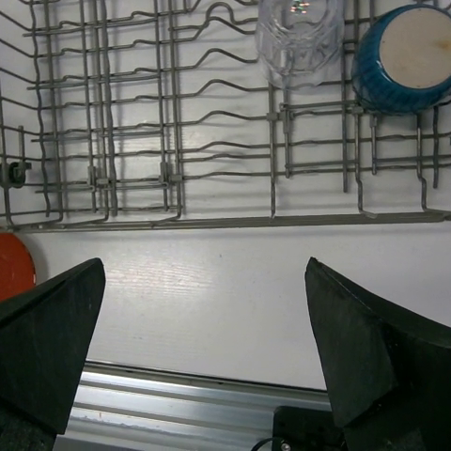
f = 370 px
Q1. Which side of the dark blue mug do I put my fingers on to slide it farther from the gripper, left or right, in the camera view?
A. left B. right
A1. A

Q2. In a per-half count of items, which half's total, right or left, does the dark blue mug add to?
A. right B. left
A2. A

